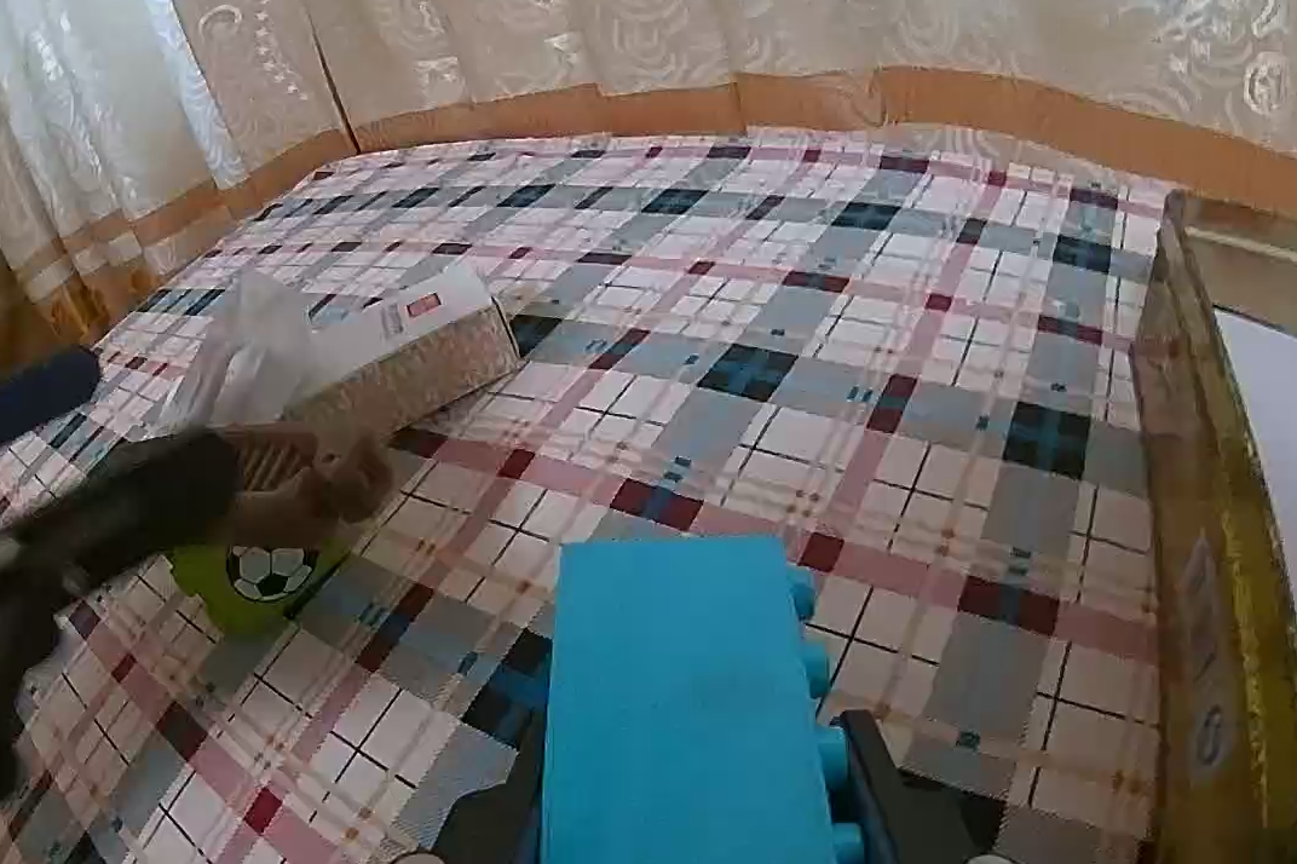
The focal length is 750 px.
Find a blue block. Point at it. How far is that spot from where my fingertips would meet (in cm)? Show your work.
Where the fingertips would meet: pixel (704, 743), depth ≈ 12.9 cm
Blue block: pixel (686, 750), depth ≈ 9.9 cm
Ahead = object depth - fingertip depth = 9.9 - 12.9 = -3.0 cm
Right of the fingertips ≈ -0.3 cm
Down from the fingertips ≈ -0.8 cm
Straight-line distance = √(ahead² + right² + down²) = √((-3.0)² + (-0.3)² + (-0.8)²) = 3.1 cm
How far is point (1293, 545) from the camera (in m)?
0.132
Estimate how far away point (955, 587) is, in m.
0.151
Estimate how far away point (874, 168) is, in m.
0.294
